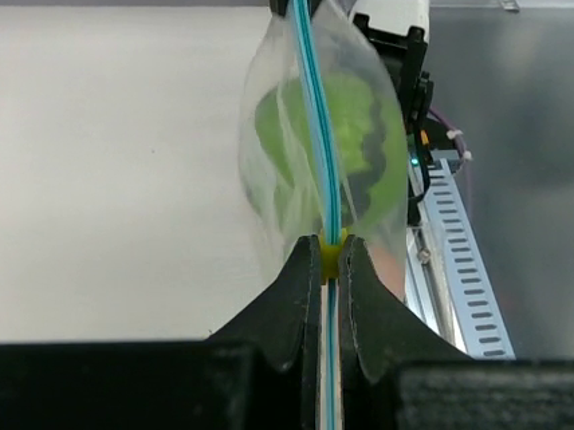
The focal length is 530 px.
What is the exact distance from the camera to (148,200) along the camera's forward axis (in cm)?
49.8

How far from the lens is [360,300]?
9.7cm

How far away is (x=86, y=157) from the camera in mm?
525

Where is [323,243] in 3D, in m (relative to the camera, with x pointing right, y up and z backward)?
(0.010, -0.007, -0.138)

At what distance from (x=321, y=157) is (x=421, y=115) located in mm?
319

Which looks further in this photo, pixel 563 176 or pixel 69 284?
pixel 563 176

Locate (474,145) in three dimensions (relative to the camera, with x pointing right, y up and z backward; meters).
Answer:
(0.204, 0.076, -0.554)

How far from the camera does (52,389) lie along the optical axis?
3.5cm

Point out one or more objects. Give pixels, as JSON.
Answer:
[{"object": "green ball", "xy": [341, 137]}, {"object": "strip", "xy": [318, 90]}]

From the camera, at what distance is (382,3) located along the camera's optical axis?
0.407 meters

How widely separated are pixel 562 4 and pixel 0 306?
788 mm

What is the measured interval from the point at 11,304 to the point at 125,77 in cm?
27.7

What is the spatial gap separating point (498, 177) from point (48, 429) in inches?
21.72

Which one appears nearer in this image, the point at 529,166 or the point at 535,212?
the point at 535,212

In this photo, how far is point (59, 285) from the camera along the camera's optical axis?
0.446m

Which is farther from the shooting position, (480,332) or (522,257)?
(522,257)

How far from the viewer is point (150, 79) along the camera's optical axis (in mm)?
591

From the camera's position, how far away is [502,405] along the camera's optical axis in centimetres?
3.1
